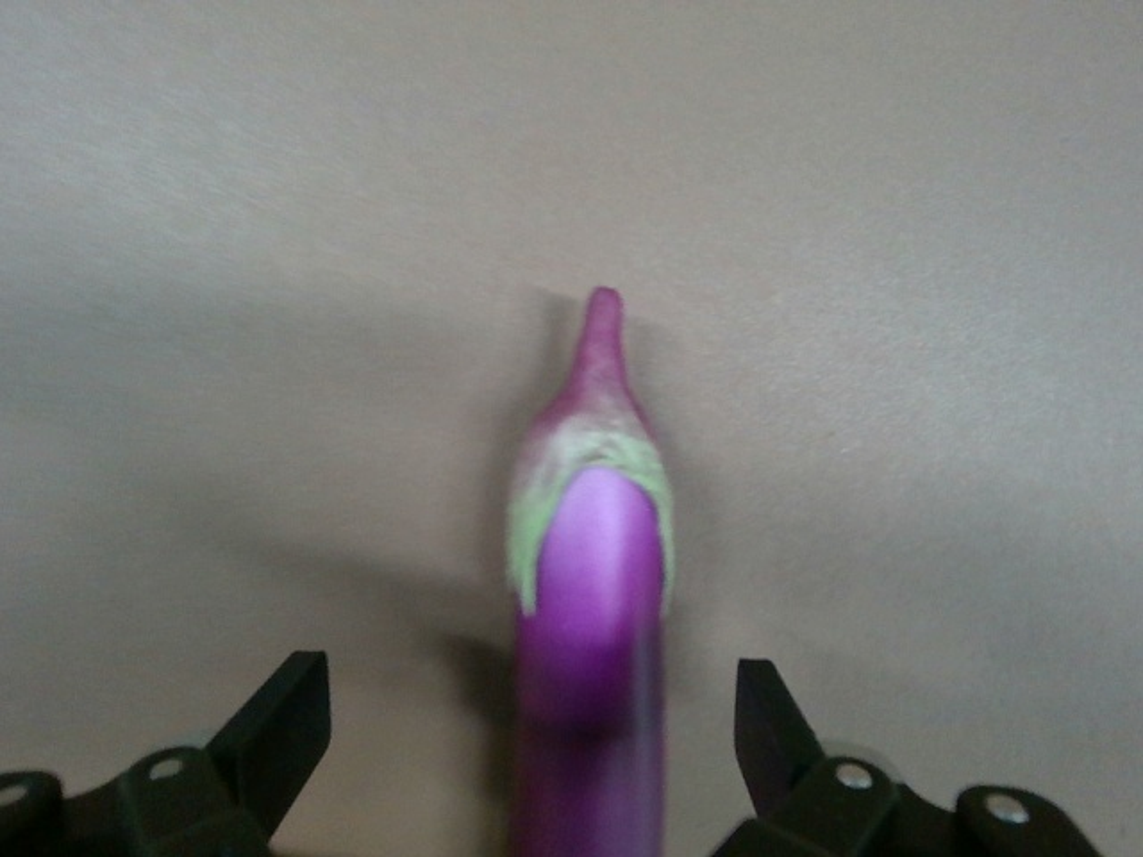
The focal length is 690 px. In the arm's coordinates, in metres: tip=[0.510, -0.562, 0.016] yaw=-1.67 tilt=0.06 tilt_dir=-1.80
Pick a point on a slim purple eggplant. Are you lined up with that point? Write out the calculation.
Slim purple eggplant: pixel (590, 609)
Spot straight below the gripper: (533, 697)
Gap right in the image ~ 0.012 m
Gap up in the image ~ 0.026 m
Image right, in the arm's axes = (cos(yaw), sin(yaw)) = (cos(-1.67), sin(-1.67)) = (-0.099, -0.995)
Image up, in the arm's axes = (-sin(yaw), cos(yaw)) = (0.995, -0.099)
Move = gap right * image right + gap up * image up = 0.012 * (-0.099, -0.995) + 0.026 * (0.995, -0.099) = (0.025, -0.015) m
Target = tip + move = (0.510, -0.562) + (0.025, -0.015) = (0.535, -0.577) m
Distance to move = sqrt(0.025**2 + (-0.015)**2) = 0.029 m
Lined up (within 0.02 m)? 0.029 >= 0.02, so no
